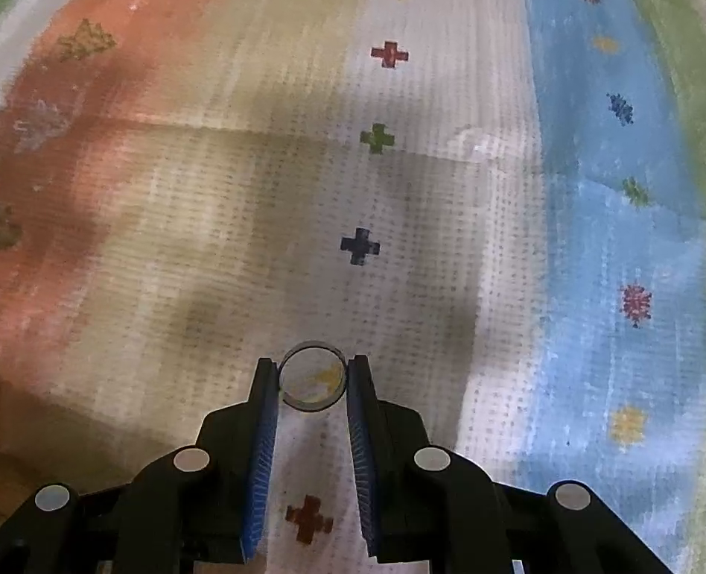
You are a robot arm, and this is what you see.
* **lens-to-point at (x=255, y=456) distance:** 8.3 cm
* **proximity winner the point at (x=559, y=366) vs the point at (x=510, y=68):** the point at (x=559, y=366)
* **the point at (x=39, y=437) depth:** 16.2 cm
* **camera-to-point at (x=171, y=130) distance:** 21.0 cm
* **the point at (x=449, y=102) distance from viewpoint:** 21.9 cm
